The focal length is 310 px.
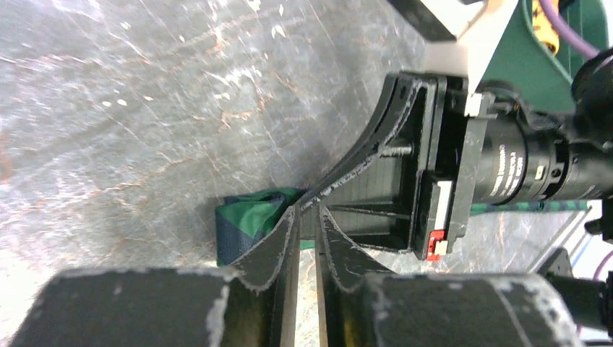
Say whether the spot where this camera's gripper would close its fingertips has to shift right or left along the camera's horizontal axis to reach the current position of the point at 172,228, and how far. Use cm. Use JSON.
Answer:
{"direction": "left", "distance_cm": 7.7}

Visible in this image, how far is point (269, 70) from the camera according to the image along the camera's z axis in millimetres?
226

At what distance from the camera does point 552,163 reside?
0.17m

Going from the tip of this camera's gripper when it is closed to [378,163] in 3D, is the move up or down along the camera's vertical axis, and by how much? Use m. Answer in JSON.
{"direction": "up", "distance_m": 0.025}

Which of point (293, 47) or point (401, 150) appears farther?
point (293, 47)

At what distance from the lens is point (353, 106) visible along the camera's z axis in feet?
0.89

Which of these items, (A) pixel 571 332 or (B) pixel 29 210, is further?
(B) pixel 29 210

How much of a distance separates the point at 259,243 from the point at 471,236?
0.33 m

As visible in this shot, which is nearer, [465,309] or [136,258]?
[465,309]

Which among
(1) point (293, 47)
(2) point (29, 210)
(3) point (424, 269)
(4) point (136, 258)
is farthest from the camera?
(3) point (424, 269)

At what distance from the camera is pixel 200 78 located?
197mm

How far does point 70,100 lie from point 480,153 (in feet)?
0.68

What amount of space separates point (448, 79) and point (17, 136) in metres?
0.21

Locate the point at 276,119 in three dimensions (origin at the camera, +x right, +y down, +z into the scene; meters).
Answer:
(-0.025, -0.039, 0.225)

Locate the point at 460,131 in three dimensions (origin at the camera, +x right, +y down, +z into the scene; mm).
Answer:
(73, -21, 153)

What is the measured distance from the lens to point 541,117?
0.569 feet

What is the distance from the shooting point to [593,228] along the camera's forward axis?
19.8 cm

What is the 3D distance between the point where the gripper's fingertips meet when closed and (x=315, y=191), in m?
0.04

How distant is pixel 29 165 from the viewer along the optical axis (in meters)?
0.14

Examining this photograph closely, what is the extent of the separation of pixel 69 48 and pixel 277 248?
0.515 ft

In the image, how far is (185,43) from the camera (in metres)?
0.19

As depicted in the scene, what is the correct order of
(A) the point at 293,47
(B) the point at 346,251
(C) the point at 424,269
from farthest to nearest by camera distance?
(C) the point at 424,269 > (A) the point at 293,47 > (B) the point at 346,251

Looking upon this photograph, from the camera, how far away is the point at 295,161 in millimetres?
230

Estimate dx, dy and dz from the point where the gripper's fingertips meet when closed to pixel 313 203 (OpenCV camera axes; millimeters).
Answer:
(3, -1, 37)

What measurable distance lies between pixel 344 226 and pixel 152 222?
0.363 ft

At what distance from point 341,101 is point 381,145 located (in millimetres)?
108

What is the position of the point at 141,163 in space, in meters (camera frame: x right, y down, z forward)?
(-0.094, -0.006, 0.172)
